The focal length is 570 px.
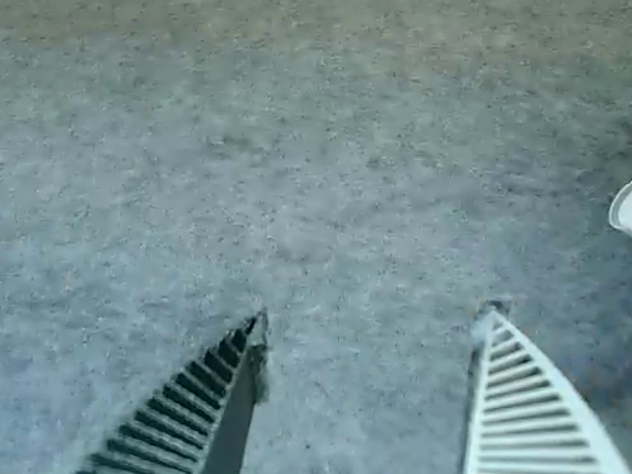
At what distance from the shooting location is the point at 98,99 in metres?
0.301

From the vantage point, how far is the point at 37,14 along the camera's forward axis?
34.1 cm

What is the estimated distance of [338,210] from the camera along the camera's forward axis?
25.9 centimetres

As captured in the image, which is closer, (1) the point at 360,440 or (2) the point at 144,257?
(1) the point at 360,440

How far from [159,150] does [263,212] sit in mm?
66

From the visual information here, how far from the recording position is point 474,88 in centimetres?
29.8

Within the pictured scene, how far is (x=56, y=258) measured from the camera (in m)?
0.248

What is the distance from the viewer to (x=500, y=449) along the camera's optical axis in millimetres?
88

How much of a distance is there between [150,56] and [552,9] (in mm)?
224

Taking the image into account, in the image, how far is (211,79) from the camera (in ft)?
1.005

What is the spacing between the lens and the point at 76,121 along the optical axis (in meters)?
0.293

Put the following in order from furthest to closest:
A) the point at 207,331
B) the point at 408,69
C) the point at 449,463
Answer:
1. the point at 408,69
2. the point at 207,331
3. the point at 449,463

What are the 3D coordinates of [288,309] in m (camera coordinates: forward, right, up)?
(0.233, -0.011, -0.030)

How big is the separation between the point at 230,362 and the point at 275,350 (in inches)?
4.30

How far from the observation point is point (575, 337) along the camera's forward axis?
0.225 meters

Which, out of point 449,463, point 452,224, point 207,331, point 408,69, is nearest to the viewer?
point 449,463

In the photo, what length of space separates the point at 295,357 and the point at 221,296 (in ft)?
0.134

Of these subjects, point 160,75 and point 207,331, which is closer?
point 207,331

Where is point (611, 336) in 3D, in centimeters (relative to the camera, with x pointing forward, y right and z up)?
(22.5, 11.2, -3.8)

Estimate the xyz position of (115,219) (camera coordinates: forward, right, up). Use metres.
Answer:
(0.259, -0.092, 0.008)

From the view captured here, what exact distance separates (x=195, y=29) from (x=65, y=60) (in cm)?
7.5

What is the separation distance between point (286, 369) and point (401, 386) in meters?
0.043

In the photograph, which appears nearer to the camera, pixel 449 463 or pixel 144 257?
pixel 449 463
